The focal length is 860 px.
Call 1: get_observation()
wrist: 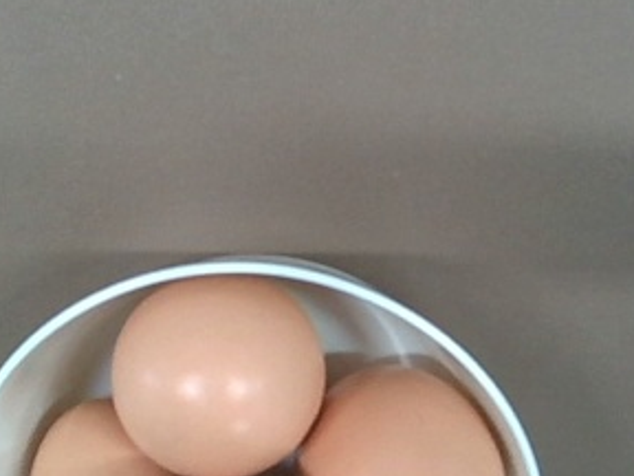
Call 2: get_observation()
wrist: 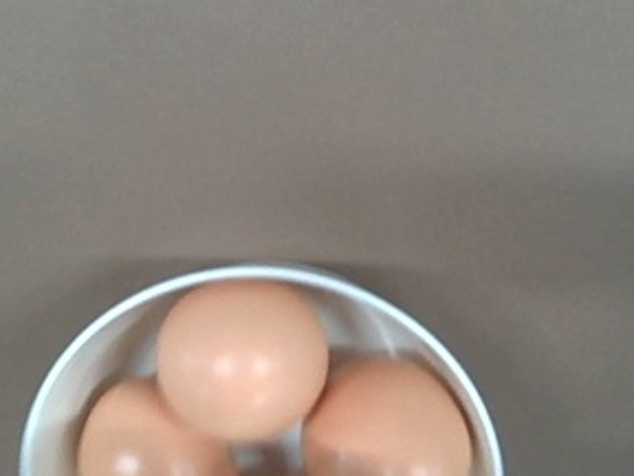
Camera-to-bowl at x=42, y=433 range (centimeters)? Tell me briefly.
Roughly 20.9 centimetres.

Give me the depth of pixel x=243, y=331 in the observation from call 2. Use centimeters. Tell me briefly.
Estimated at 19.2 centimetres.

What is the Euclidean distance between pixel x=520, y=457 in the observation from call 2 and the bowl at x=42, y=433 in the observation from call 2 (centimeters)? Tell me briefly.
Close to 13.8 centimetres.

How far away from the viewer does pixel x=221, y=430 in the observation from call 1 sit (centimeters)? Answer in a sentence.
It's about 15.3 centimetres away.

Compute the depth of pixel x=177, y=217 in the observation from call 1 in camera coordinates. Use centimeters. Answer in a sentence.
Pixel x=177, y=217 in the observation from call 1 sits about 19.6 centimetres away.

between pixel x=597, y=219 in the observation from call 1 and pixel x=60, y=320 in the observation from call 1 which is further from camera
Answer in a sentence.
I'd go with pixel x=597, y=219 in the observation from call 1.

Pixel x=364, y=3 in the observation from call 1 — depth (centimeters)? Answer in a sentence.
It's roughly 18.4 centimetres from the lens.

